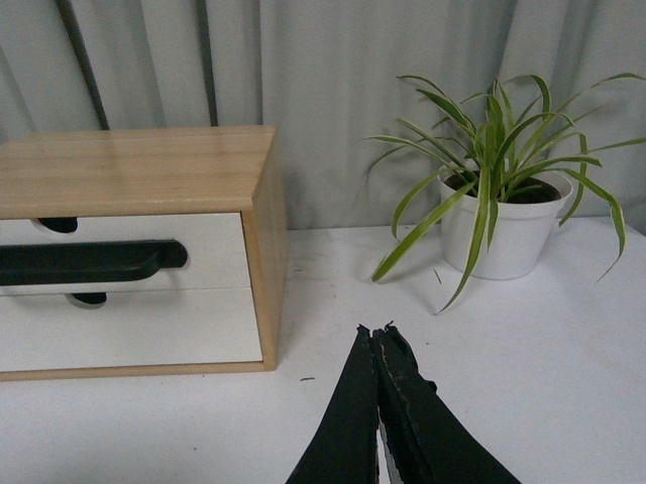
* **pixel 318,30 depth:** 54 centimetres
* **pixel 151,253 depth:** 34 centimetres
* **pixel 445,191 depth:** 55 centimetres
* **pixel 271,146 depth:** 47 centimetres
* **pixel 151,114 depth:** 58 centimetres
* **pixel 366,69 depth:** 57 centimetres
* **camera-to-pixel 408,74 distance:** 57 centimetres
